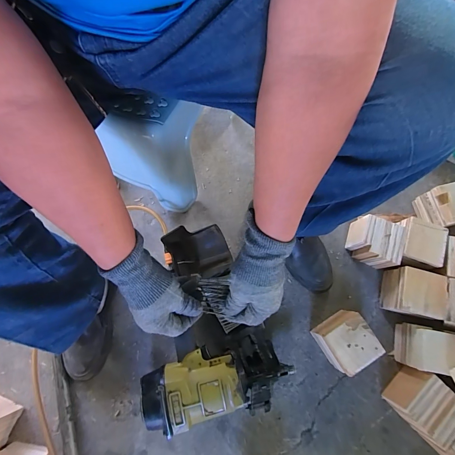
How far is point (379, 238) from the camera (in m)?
0.62
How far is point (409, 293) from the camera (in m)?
0.59
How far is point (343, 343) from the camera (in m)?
0.57
